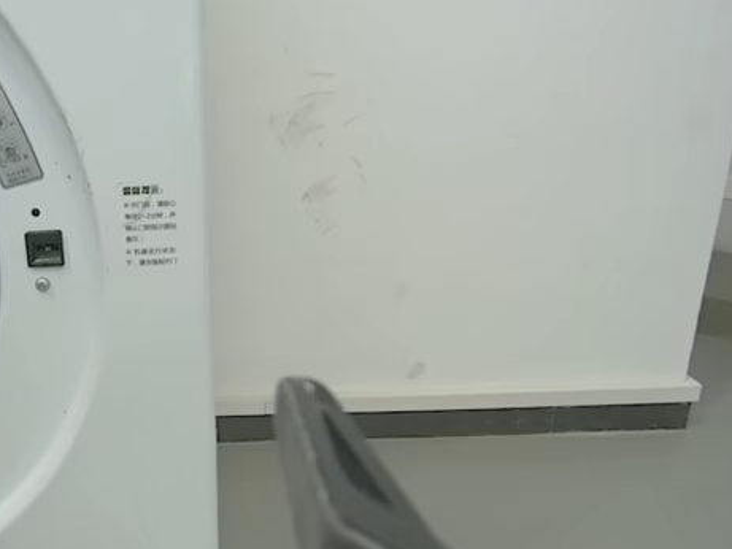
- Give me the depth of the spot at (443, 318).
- 1.158 metres or so.
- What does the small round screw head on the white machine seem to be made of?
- Shiny metal
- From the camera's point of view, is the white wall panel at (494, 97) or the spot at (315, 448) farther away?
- The white wall panel at (494, 97) is the farther one.
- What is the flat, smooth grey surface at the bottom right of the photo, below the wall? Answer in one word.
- Floor
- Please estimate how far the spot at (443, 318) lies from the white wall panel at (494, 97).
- It's about 0.289 metres.
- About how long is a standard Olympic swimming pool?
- A standard Olympic swimming pool is 50 metres long.
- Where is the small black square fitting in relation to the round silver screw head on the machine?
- The black square fitting is just above the screw head.
